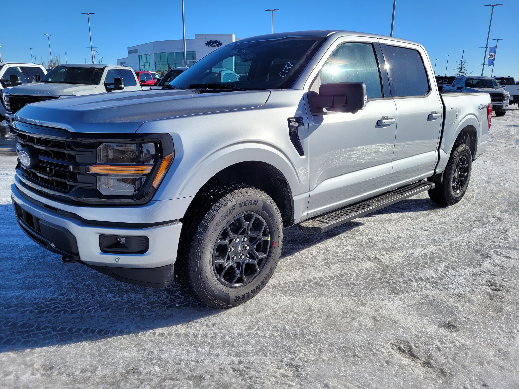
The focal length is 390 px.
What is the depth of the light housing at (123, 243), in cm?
211.5
